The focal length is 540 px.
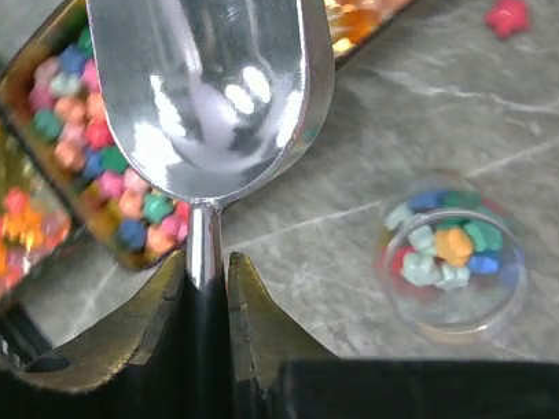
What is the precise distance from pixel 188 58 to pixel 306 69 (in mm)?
29

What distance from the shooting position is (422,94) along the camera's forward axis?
0.358 meters

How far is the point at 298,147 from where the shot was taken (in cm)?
12.4

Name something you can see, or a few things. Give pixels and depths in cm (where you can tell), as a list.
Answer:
- empty metal scoop (198, 22): 12.3 cm
- small clear cup (451, 250)
- table (355, 161): 37.3 cm

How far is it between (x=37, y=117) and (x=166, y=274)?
318 millimetres

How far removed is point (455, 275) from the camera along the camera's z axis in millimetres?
333

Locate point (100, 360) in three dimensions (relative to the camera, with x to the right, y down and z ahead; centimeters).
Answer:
(-2.5, 2.2, 7.5)

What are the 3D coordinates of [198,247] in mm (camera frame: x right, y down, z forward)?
(-18, 9, 121)

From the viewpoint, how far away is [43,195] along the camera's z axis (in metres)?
0.413

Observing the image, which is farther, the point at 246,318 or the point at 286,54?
the point at 286,54

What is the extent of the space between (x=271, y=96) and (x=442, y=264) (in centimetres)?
24.1

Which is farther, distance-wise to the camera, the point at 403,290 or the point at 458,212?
the point at 403,290

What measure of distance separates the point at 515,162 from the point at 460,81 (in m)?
0.062

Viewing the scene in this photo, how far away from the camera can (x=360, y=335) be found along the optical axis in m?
0.393

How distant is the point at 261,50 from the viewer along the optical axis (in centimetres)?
12.0

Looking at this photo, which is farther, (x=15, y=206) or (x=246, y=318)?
(x=15, y=206)

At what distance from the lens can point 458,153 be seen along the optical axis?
36.1 cm

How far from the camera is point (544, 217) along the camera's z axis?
35.8 centimetres
